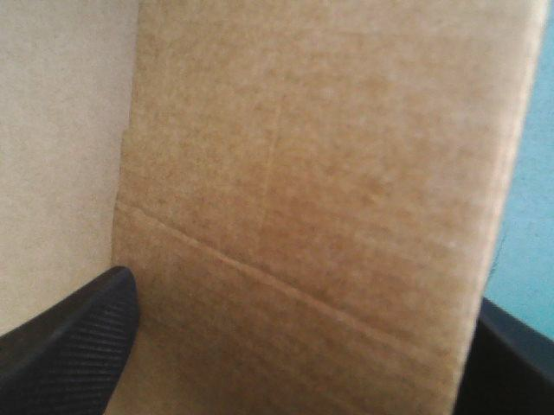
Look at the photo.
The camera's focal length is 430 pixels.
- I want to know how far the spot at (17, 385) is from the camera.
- 0.068 m.
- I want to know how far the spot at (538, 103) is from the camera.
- 0.175 m.
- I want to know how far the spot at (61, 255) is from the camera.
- 0.167 m.
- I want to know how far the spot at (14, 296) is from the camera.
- 0.171 m.
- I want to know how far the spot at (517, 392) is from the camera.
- 0.078 m.
